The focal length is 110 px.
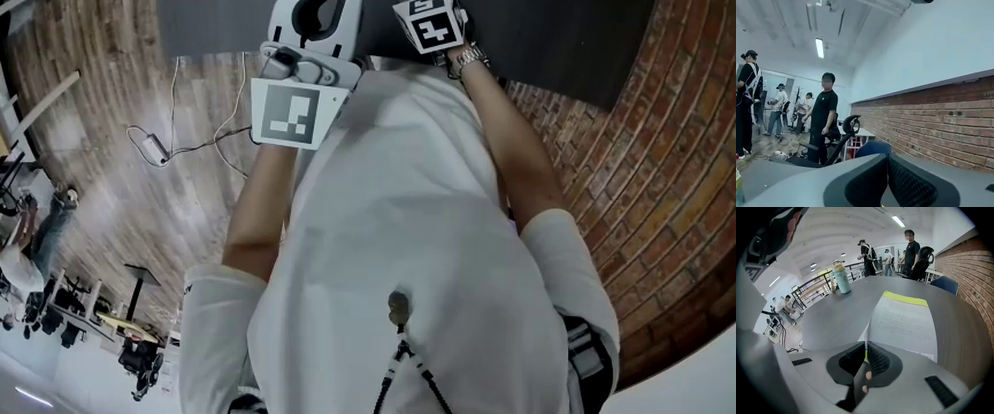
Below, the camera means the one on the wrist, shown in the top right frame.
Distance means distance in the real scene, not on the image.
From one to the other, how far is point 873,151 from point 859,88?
2.493 m

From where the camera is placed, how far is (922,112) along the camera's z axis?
100.5cm

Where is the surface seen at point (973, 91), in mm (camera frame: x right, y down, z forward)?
(747, -80, 537)

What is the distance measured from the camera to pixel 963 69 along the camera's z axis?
1.704ft

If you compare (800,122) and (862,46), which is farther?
(800,122)

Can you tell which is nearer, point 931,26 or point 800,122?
point 931,26

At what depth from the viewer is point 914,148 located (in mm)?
1009

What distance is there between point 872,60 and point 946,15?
2.132 meters

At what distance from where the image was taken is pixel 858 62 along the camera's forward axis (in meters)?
4.879

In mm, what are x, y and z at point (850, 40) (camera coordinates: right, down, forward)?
(-552, -2104, 3469)

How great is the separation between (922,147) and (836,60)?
533.5 centimetres

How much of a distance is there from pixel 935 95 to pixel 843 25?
3150mm

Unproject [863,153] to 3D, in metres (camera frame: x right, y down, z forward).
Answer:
(-0.030, 0.587, 1.258)

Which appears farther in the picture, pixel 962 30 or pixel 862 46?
pixel 862 46

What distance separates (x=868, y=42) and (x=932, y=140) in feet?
11.041

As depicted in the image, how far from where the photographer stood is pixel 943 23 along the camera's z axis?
707mm

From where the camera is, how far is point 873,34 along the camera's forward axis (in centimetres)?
279.8

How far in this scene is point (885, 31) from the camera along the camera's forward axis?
7.265ft

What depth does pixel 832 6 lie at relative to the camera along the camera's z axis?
1.759 m

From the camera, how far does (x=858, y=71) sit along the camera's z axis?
4298 mm

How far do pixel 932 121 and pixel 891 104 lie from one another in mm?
835

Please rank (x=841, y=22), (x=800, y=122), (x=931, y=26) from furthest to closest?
(x=800, y=122) → (x=841, y=22) → (x=931, y=26)

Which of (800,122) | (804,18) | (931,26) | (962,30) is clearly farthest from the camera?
(800,122)
